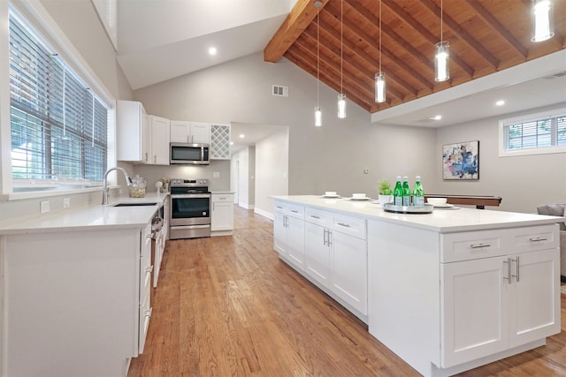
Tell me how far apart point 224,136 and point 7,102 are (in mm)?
4285

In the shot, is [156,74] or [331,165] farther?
[331,165]

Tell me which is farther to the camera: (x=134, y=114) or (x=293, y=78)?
(x=293, y=78)

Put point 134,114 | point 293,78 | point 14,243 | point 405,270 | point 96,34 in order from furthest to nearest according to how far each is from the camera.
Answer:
1. point 293,78
2. point 134,114
3. point 96,34
4. point 405,270
5. point 14,243

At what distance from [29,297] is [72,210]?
2.96 feet

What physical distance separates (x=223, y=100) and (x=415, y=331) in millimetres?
5325

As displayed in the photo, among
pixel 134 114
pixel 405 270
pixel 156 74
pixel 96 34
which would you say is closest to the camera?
pixel 405 270

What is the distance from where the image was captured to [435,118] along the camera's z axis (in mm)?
6527

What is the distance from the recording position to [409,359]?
1.68 m

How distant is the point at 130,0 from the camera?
3670mm

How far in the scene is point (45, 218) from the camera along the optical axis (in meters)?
1.69

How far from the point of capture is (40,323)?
4.66 feet

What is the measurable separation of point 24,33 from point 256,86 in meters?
4.65

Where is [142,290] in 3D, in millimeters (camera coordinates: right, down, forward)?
(-831, 603, 1664)

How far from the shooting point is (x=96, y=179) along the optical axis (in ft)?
10.7

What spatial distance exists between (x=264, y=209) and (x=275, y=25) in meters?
4.80

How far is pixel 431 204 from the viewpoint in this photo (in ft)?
7.16

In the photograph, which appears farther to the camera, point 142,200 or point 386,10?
point 386,10

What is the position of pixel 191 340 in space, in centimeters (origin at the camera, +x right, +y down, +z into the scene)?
(-63, 105, 194)

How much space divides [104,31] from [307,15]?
2830mm

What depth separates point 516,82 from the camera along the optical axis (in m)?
4.14

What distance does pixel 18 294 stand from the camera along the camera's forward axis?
4.54 feet

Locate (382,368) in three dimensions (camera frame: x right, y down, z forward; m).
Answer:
(0.58, 1.06, 1.65)
